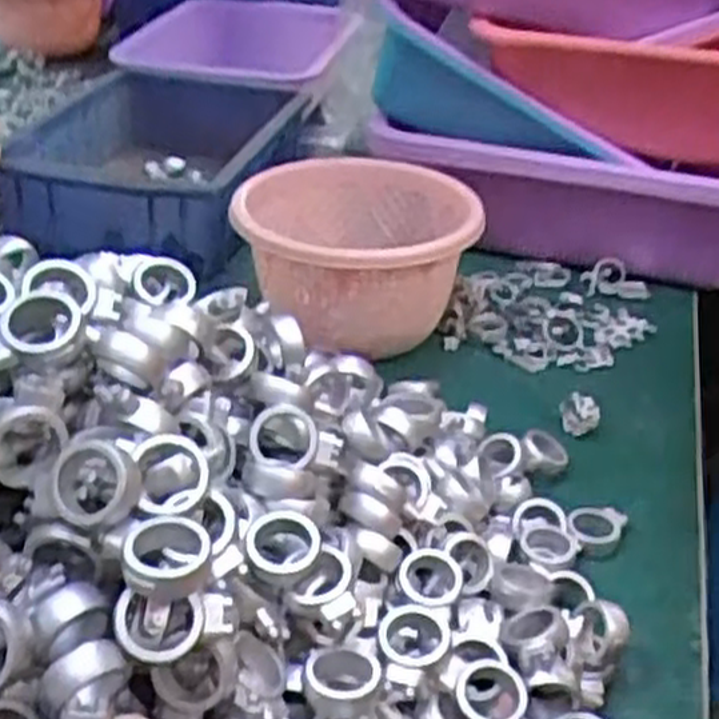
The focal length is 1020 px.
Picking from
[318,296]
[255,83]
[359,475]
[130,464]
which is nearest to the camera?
[130,464]

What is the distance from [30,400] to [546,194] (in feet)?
1.442

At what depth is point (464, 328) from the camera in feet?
2.100

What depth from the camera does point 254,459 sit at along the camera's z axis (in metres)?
0.376

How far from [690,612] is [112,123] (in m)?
0.648

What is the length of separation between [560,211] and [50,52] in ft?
2.819

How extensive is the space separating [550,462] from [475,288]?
0.185 metres

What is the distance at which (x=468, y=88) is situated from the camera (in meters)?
0.684

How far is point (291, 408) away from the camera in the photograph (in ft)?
1.258

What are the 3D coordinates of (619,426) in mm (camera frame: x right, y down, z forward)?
(145, 37, 568)

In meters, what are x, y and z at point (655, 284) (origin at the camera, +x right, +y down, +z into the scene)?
(0.201, -0.051, 0.695)

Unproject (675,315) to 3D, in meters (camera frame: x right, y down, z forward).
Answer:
(0.205, -0.029, 0.663)

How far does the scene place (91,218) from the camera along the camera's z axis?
73.4 cm

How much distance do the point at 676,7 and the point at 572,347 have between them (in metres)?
0.201

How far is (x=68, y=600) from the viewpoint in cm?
30.1

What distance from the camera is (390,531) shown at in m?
0.407

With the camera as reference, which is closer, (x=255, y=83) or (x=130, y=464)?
(x=130, y=464)

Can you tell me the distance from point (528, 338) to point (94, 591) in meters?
0.389

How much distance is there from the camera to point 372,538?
0.400 m

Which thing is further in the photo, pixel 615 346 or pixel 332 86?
pixel 332 86

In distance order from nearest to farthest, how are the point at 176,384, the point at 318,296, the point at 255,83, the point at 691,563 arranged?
the point at 176,384
the point at 691,563
the point at 318,296
the point at 255,83

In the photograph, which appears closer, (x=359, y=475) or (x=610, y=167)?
(x=359, y=475)

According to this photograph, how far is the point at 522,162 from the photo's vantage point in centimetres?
66.5
